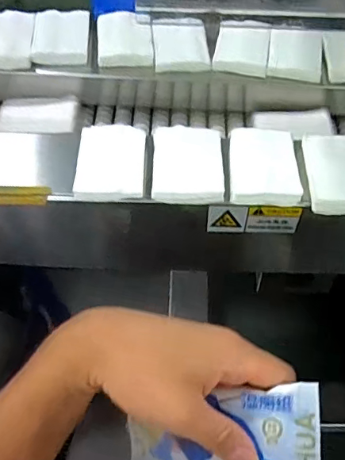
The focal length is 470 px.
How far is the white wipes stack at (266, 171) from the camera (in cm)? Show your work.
Edge pixels: (266, 129), (266, 205)
Actual size ~ 8.4 cm
Size in the image = 205 - 129 = 76 px
Distance from the camera = focal length * actual size / size in the image = 470 * 8.4 / 76 = 51.9 cm
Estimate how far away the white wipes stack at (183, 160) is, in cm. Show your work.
Edge pixels: (187, 126), (187, 204)
Actual size ~ 8.7 cm
Size in the image = 204 - 126 = 78 px
Distance from the camera = focal length * actual size / size in the image = 470 * 8.7 / 78 = 52.4 cm
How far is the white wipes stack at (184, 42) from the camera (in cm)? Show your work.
Edge pixels: (153, 45), (207, 45)
Actual size ~ 7.4 cm
Size in the image = 207 - 153 = 54 px
Distance from the camera = focal length * actual size / size in the image = 470 * 7.4 / 54 = 64.4 cm
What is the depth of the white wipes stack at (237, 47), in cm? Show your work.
Edge pixels: (215, 47), (268, 53)
Actual size ~ 7.3 cm
Size in the image = sqrt((268 - 215)**2 + (53 - 47)**2) = 53 px
Distance from the camera = focal length * actual size / size in the image = 470 * 7.3 / 53 = 64.7 cm
